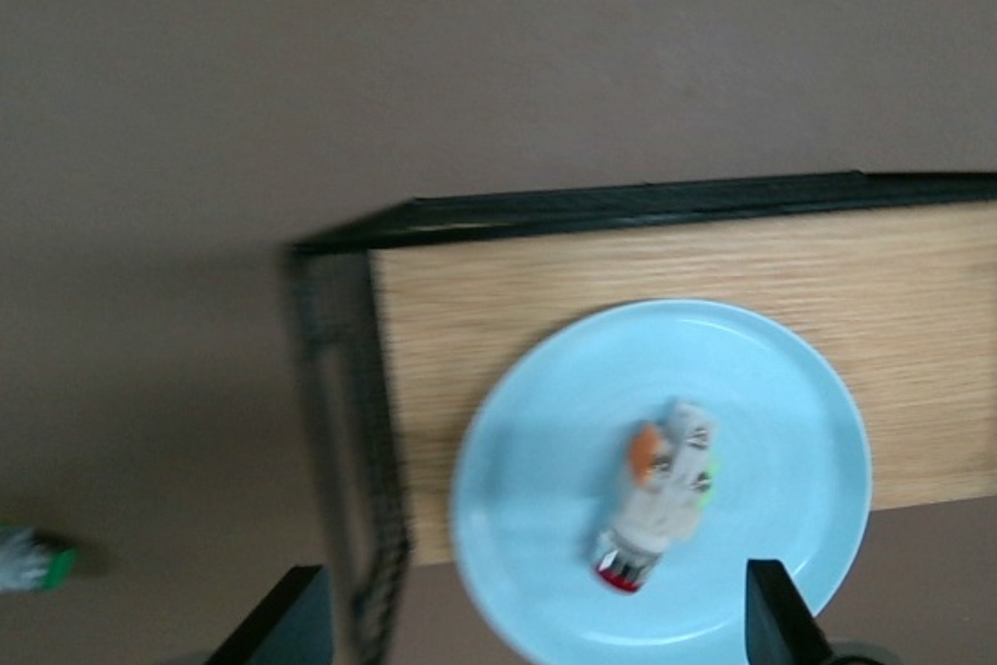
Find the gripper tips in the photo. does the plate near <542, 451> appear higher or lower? higher
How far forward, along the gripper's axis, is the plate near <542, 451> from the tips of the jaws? 143 millimeters
